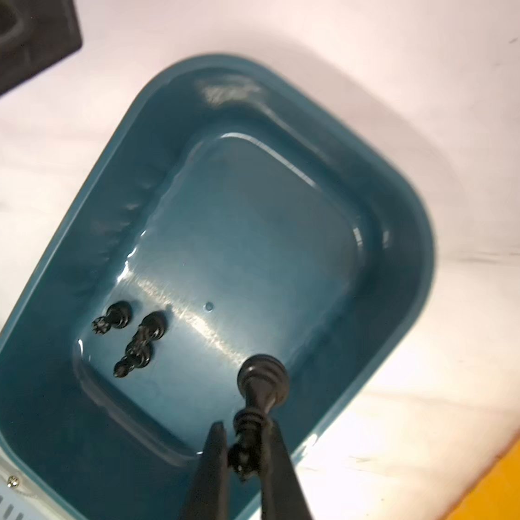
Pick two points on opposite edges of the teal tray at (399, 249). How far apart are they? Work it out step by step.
Actual size ≈ 24.6 cm
Edge pixels: (50, 496), (343, 125)
Size in the image = √((343 - 50)² + (496 - 125)²) = 473 px
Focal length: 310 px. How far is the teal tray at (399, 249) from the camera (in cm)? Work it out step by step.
Depth = focal length × actual size / size in the image = 310 × 24.6 / 473 = 16.1 cm
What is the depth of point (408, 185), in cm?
13.4
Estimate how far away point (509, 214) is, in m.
0.19
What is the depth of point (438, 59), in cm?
18.5
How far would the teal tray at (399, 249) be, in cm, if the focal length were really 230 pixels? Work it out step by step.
Depth = focal length × actual size / size in the image = 230 × 24.6 / 473 = 12.0 cm
